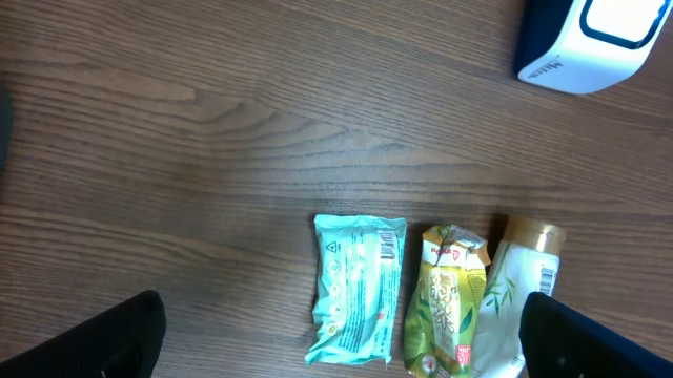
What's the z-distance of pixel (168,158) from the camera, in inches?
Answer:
11.0 inches
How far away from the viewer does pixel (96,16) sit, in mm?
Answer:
266 millimetres
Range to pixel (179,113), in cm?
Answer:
28.0 centimetres
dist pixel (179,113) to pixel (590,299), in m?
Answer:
0.450 metres
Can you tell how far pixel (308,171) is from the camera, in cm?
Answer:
30.2 centimetres
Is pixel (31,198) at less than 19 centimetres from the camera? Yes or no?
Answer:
No
